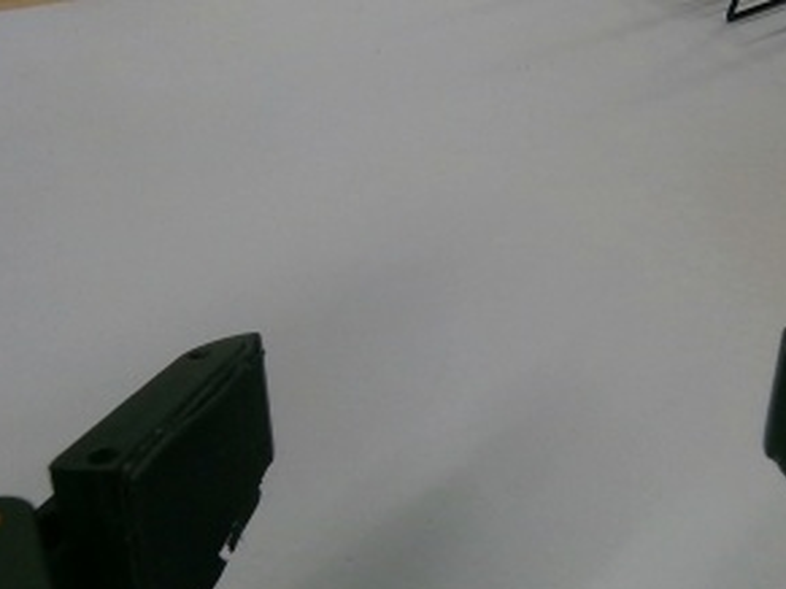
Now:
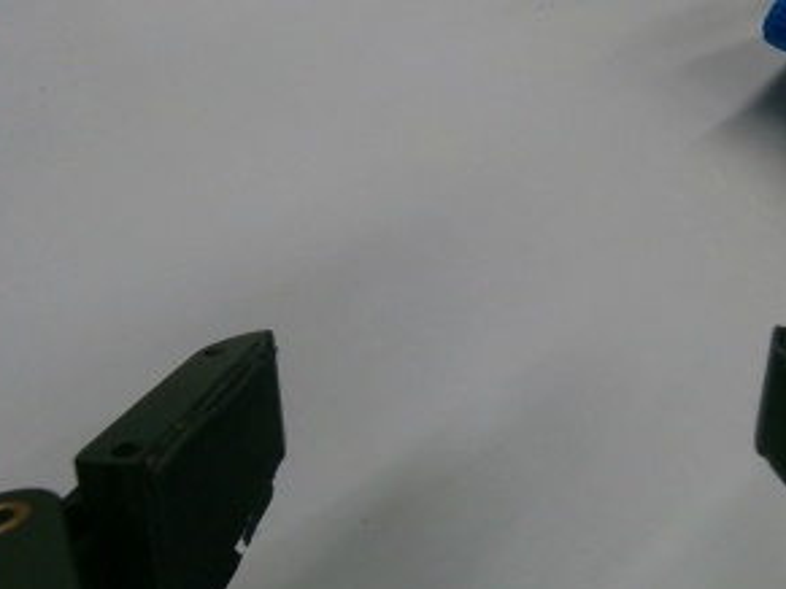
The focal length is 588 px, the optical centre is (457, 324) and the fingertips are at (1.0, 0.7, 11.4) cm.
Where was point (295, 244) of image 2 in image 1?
[292, 276]
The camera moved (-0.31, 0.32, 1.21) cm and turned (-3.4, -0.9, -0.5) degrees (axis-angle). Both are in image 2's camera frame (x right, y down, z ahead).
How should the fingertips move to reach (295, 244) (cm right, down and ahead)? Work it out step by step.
In image 1: (292, 276)
Lens distortion: small
Corrected for the turn = (292, 276) rotated by (3.4, 0.9, 0.5) degrees = (301, 240)
Shift in x = 301 - 295 = 6 px, too small to triangulate
Estimated depth ≈ 18.3 cm
Right of the camera = (x - centre x) · depth / focal length = (295 - 457) · 18.3 / 588 = -5.0 cm
Down from the camera = (y - centre y) · depth / focal length = (244 - 324) · 18.3 / 588 = -2.5 cm
From the fingertips = (right, down, depth) - fingertips = (-5.0, -2.5, 18.3) - (1.0, 0.7, 11.4) = (-6.0, -3.2, 6.9) cm
If I closed now, would that point be between the fingertips? no
